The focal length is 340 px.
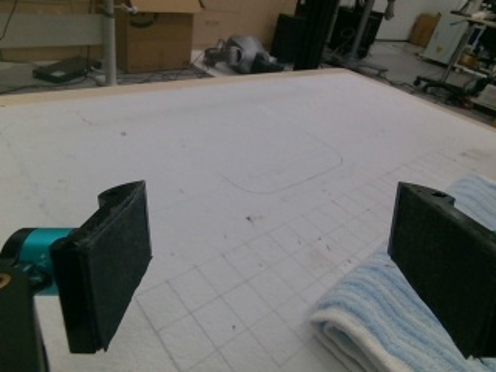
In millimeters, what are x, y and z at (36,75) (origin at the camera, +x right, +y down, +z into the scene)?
(-1211, -634, 1873)

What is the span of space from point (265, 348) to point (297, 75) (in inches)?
20.82

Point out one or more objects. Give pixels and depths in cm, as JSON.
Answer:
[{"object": "towel", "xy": [403, 318], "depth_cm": 19.7}]

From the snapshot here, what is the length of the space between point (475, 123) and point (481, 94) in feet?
9.811

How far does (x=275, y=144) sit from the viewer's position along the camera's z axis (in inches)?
13.98

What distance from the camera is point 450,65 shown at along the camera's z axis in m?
3.274

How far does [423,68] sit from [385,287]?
13.504 feet

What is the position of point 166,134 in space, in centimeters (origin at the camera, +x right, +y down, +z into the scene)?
(-8.1, -5.2, 33.3)

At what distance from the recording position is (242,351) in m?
0.163

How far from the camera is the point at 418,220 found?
0.291 feet

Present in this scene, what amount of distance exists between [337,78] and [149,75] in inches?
73.23

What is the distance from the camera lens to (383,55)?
153.13 inches

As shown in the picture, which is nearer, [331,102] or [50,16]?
[331,102]

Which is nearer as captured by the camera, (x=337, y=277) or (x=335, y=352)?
(x=335, y=352)

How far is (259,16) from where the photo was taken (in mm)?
2855

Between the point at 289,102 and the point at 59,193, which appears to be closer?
the point at 59,193

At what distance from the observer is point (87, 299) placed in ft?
0.213

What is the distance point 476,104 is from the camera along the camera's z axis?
296.4 cm
